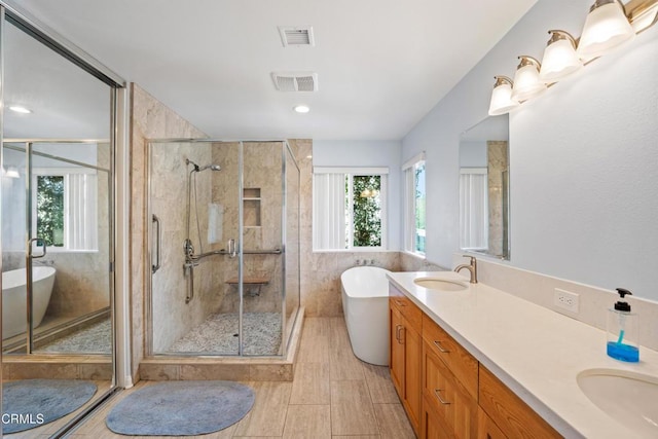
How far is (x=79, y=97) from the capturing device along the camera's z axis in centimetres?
199

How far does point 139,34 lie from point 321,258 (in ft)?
10.2

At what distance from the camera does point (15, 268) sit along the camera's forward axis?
1572 mm

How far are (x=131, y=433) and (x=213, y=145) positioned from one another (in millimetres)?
2340

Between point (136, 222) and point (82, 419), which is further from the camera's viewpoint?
point (136, 222)

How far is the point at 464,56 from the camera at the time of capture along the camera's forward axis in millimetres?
2016

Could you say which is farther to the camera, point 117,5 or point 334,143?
point 334,143

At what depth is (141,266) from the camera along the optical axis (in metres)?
2.52

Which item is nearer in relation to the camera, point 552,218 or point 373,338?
point 552,218

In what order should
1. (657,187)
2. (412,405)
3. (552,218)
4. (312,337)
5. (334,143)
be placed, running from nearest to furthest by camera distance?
(657,187) → (552,218) → (412,405) → (312,337) → (334,143)

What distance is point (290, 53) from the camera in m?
2.00

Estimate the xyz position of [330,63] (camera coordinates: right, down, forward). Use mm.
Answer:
(11, -1149, 2111)

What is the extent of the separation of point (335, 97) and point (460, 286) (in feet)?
6.43

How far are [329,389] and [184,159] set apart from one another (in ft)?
8.46

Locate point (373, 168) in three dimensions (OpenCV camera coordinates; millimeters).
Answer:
(658, -757, 4227)

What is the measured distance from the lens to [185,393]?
2.28 m

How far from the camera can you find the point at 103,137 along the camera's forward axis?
2.20m

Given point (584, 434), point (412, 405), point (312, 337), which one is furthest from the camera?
point (312, 337)

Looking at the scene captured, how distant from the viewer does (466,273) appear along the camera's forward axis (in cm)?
228

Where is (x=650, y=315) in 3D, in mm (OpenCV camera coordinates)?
(1128, 336, 1008)

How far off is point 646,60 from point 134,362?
11.8 feet

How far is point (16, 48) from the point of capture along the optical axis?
1.57 m

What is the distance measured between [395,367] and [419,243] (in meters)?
1.70
